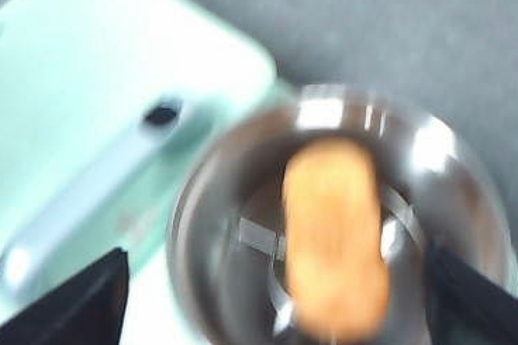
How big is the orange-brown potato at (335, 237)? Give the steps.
Real size ≈ 9.7 cm
Edge pixels: (332, 138), (340, 342)
Apparent size = √((340 − 332)² + (342 − 138)²) = 204 px
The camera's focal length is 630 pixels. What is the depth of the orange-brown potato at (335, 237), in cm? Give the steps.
Distance from the camera = focal length × real size ÷ apparent size = 630 × 9.7 ÷ 204 = 30.0 cm
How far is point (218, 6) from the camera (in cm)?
52.0
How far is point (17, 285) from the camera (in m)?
0.30
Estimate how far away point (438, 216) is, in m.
0.32
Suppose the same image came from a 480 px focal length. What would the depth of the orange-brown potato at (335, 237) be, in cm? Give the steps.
Distance from the camera = focal length × real size ÷ apparent size = 480 × 9.7 ÷ 204 = 22.8 cm
